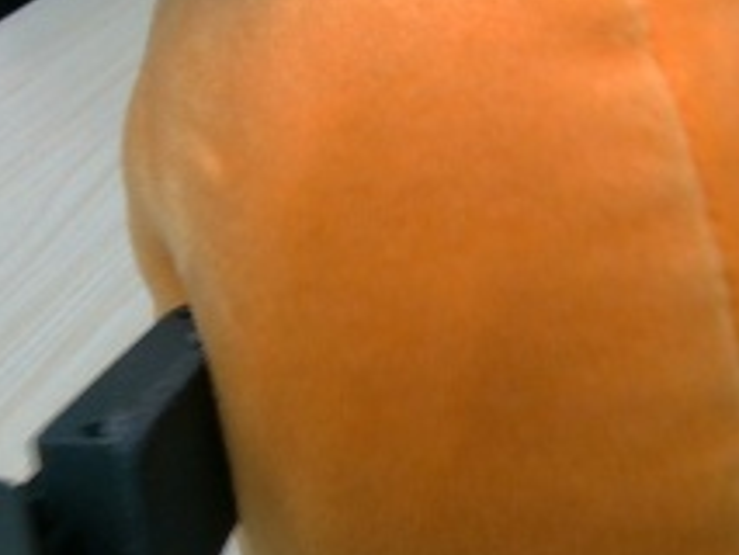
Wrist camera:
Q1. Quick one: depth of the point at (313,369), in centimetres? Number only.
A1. 6.1

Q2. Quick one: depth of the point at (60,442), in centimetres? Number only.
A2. 6.5

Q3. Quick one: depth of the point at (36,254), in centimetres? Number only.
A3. 30.2

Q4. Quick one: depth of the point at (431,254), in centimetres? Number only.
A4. 5.6

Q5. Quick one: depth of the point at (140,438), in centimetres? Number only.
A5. 6.5

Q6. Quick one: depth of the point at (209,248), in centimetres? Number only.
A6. 6.7

